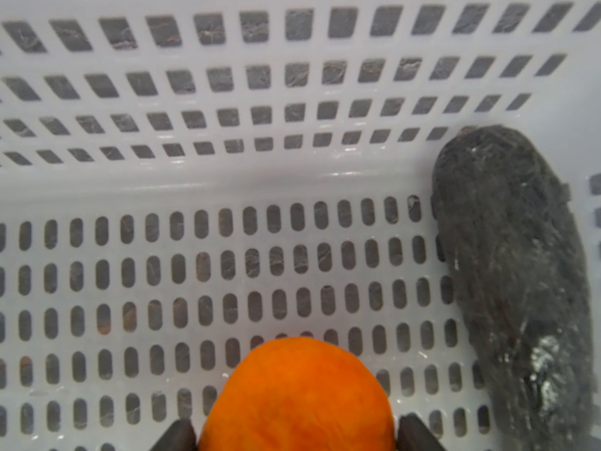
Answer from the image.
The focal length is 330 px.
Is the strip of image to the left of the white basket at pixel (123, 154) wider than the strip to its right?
no
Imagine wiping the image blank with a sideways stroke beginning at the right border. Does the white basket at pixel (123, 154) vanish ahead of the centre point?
no
